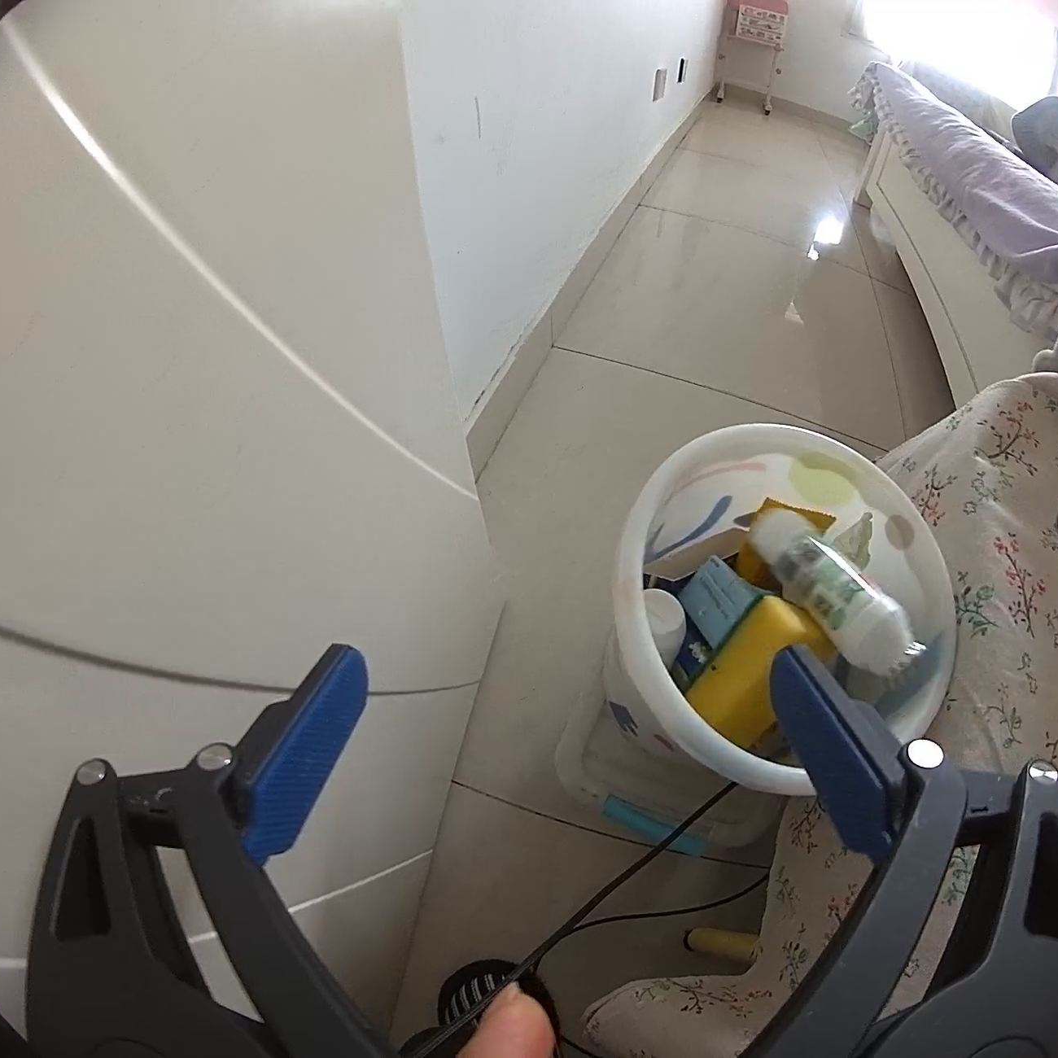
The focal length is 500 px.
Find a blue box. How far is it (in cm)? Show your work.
Location: (719, 598)
Edges: (694, 626), (736, 575)
Span in the image = sqrt((736 - 694)^2 + (626 - 575)^2) = 66 px
Actual span ≈ 3.6 cm
Distance = focal length * actual span / span in the image = 500 * 3.6 / 66 = 27.3 cm
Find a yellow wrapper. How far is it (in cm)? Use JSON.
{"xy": [788, 513], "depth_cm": 26.2}
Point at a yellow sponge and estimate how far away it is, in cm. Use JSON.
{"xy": [747, 672], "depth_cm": 22.2}
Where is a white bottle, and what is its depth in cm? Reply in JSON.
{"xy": [828, 590], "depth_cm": 21.4}
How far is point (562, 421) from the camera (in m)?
0.659
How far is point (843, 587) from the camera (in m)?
0.209
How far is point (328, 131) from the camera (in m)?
0.095
